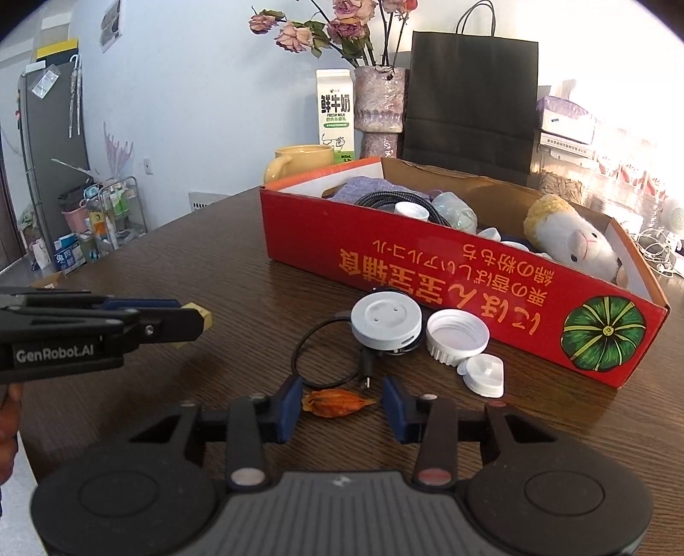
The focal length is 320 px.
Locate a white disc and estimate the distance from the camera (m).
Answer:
(384, 321), 0.175 m

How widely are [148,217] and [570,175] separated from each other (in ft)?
5.988

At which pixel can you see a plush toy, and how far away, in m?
(573, 244), 0.197 m

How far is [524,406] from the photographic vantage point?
157 mm

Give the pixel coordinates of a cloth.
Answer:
(363,188)

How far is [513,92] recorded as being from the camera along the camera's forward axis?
0.400 m

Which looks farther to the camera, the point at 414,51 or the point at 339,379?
the point at 414,51

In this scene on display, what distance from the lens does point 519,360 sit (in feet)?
0.610

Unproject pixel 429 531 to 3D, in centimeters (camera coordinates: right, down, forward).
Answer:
(1.4, 3.6, 4.1)

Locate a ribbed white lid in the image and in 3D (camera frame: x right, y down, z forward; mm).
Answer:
(457,335), at (70, 17, 187)

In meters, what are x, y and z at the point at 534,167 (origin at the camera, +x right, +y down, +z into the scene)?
(0.347, -0.255, 0.460)

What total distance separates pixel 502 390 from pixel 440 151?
1.707 feet

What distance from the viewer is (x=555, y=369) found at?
0.580 feet

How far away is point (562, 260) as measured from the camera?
21.7 cm

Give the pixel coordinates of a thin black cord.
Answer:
(295, 357)

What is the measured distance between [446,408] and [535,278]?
120 mm

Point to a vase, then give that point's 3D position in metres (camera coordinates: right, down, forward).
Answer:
[381,106], at (0.075, -0.400, 0.537)

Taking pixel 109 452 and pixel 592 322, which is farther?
pixel 592 322

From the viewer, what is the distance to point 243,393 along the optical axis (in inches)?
6.69

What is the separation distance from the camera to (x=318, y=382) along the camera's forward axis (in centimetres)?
17.8

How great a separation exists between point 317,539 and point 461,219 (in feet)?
0.898

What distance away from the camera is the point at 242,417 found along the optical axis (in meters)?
0.080
